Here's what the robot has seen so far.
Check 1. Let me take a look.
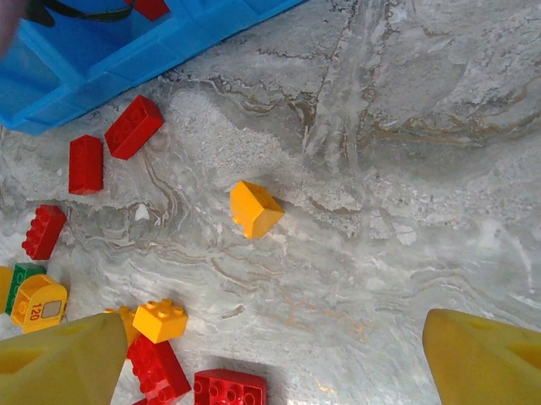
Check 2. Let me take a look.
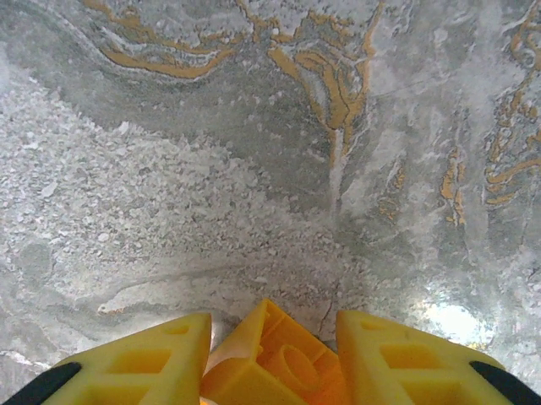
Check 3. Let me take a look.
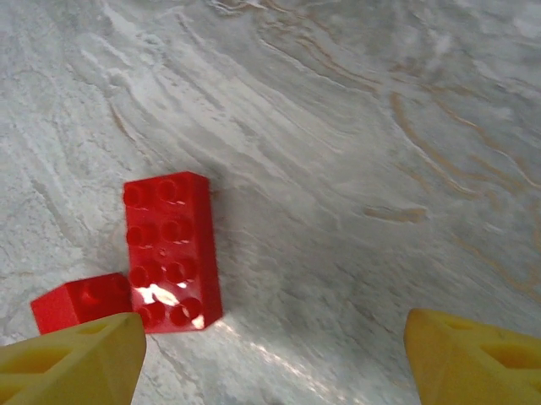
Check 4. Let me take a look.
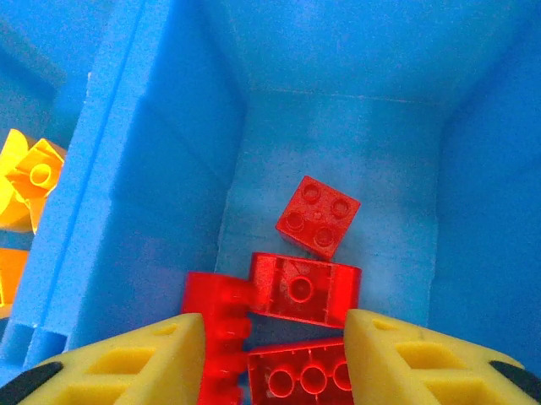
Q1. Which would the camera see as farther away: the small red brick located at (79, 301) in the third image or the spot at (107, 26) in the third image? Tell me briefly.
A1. Farther: the spot at (107, 26) in the third image

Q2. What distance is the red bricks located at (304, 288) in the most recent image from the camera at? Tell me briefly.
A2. I'd estimate 16.5 cm.

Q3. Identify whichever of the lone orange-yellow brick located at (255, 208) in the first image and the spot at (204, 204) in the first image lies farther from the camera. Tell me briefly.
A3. The spot at (204, 204) in the first image sits farther back.

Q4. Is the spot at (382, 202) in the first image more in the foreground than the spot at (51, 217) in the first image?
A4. yes

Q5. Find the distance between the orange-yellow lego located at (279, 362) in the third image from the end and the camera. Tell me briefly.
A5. About 8.4 cm.

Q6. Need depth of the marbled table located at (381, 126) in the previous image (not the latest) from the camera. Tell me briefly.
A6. Approximately 13.6 cm.

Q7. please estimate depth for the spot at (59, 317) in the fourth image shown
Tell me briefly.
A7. 9.3 cm, roughly.

